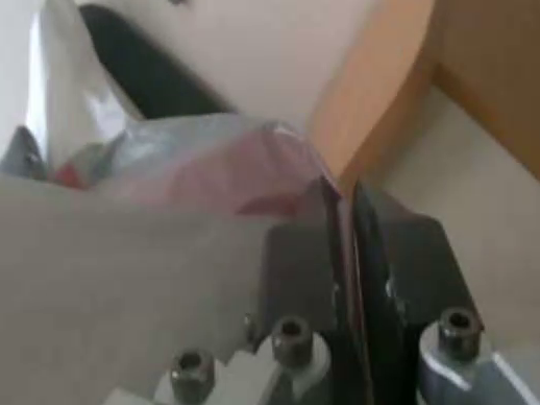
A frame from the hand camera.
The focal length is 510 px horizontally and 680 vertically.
[INFO] more distant: point (x=63, y=77) or point (x=500, y=157): point (x=63, y=77)
[INFO] estimated 3D distance, point (x=104, y=44) to point (x=63, y=77): 8.2 centimeters
[INFO] measured distance point (x=515, y=246) to point (x=86, y=130): 64.5 centimeters
